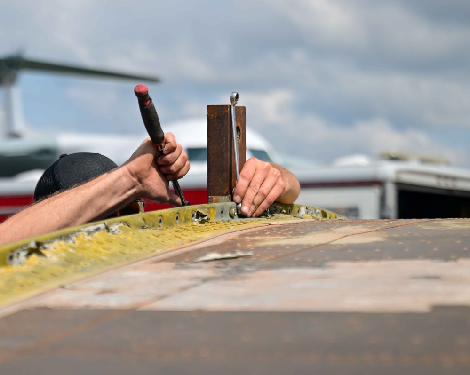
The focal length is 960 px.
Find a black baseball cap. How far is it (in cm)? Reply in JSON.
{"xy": [72, 172], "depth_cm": 186.0}
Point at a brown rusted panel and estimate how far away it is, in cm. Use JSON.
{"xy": [224, 150], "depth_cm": 183.6}
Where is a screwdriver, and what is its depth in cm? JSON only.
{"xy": [154, 127], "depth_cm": 160.2}
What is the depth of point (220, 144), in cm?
184.1
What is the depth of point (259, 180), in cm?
179.2
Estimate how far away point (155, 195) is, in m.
1.70
